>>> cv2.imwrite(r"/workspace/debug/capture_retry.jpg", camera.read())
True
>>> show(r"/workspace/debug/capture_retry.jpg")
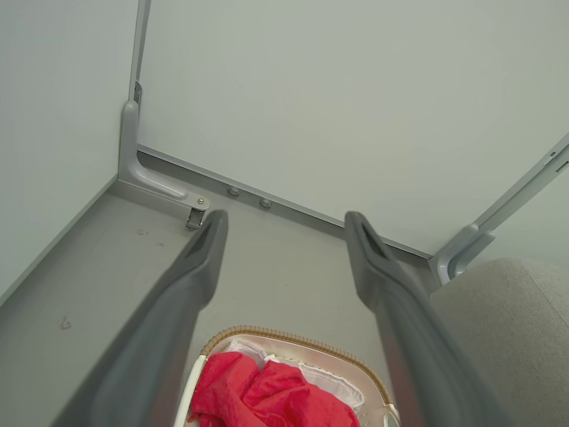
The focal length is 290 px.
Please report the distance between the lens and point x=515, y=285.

0.530 metres

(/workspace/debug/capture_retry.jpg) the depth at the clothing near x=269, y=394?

0.379 metres

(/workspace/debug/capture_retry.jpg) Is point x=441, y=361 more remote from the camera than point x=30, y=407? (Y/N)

N

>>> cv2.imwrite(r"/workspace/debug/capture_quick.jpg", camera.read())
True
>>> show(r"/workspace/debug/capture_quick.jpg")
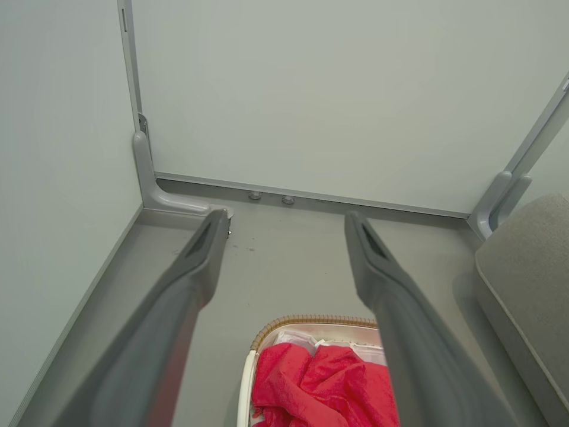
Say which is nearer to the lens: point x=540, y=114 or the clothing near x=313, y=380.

the clothing near x=313, y=380

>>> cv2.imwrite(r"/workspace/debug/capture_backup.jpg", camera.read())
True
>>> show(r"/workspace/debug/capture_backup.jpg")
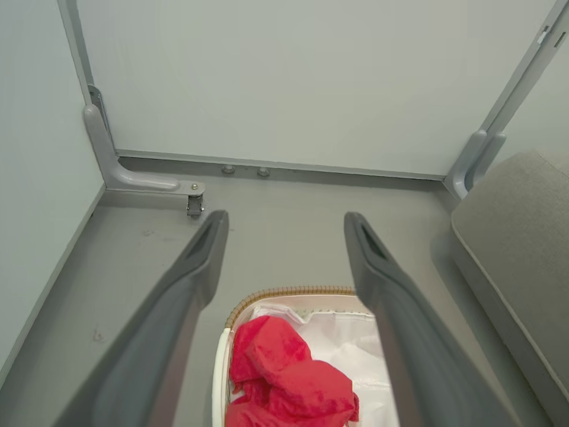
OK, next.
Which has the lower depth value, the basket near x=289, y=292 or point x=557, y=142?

the basket near x=289, y=292

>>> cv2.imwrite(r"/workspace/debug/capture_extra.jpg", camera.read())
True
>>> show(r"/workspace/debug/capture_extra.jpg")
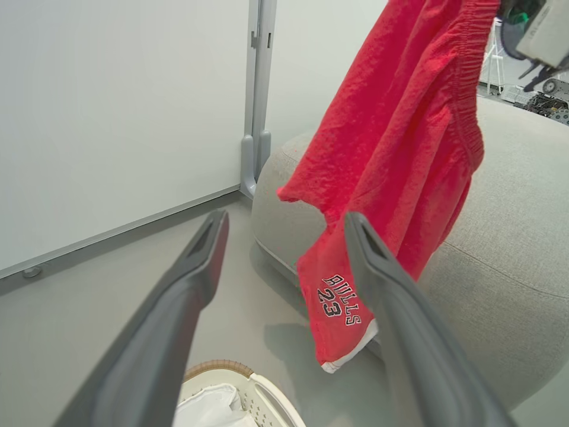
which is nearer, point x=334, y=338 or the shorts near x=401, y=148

the shorts near x=401, y=148

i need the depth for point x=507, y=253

0.367 metres

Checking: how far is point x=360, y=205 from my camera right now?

0.247 metres

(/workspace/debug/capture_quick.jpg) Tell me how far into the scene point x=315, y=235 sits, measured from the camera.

0.794 metres

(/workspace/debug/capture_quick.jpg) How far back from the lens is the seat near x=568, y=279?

0.453 metres

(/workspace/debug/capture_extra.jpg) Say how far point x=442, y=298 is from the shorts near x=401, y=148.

0.255 metres

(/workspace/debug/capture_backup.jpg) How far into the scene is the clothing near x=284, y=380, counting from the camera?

0.318 metres

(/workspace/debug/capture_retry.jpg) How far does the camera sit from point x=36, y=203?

0.369 metres

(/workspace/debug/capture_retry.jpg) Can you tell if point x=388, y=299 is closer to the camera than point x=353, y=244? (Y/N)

Y

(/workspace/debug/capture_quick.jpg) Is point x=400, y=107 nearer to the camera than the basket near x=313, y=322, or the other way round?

the basket near x=313, y=322

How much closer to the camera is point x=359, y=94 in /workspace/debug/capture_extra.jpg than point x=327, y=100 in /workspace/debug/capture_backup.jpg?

0.418 metres

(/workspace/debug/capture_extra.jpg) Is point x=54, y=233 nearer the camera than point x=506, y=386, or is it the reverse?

point x=506, y=386

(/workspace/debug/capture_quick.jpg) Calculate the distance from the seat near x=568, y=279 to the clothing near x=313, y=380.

0.435 metres

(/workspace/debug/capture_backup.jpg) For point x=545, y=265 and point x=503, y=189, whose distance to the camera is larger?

point x=503, y=189

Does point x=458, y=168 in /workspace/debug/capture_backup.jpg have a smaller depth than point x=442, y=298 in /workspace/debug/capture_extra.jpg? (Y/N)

N

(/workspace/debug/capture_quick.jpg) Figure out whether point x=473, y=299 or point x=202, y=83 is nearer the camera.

point x=202, y=83

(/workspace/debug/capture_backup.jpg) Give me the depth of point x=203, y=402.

0.429 metres

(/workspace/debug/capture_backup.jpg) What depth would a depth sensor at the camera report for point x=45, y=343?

0.441 metres

